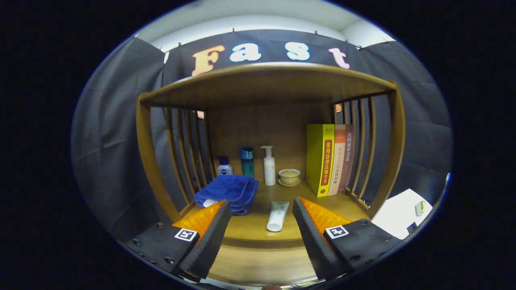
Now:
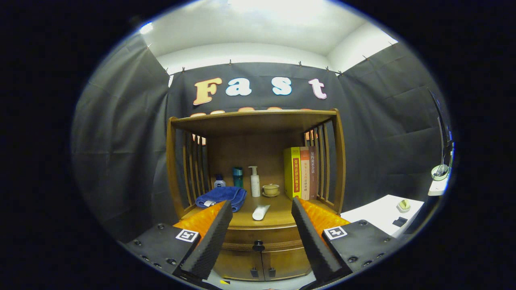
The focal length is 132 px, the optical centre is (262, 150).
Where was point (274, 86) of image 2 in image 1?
[288, 51]
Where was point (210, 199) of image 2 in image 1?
[211, 197]
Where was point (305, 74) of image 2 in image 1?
[323, 42]
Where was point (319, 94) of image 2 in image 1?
[341, 64]
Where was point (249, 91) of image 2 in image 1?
[258, 55]
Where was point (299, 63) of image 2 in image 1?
[315, 32]
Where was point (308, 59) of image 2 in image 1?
[324, 30]
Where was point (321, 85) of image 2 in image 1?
[343, 55]
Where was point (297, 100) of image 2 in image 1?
hidden
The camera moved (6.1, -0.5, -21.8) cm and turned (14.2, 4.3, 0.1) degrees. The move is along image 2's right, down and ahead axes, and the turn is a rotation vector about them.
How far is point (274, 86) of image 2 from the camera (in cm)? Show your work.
In image 1: (288, 51)
Lens distortion: too large to triangulate
Depth ≈ 138.1 cm
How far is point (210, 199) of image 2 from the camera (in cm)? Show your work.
In image 1: (211, 197)
Lens distortion: too large to triangulate
Depth ≈ 47.1 cm
